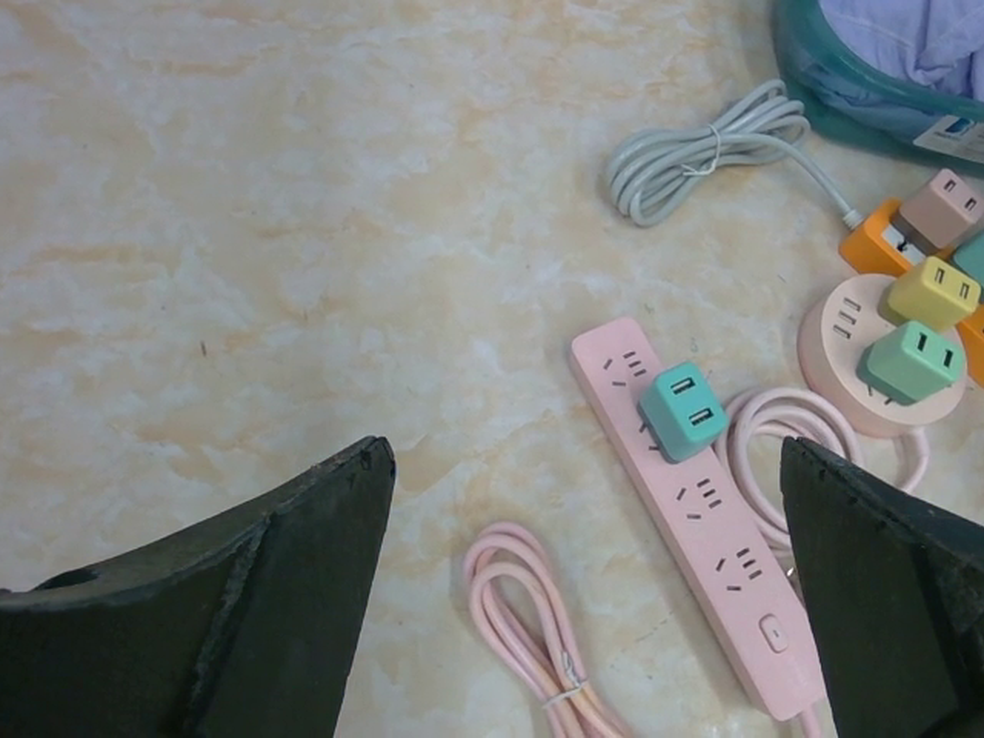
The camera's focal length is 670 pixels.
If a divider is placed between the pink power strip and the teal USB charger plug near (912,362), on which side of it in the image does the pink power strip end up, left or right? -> left
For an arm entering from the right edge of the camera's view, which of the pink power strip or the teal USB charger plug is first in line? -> the teal USB charger plug
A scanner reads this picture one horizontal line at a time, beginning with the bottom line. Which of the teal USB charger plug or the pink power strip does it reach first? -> the pink power strip
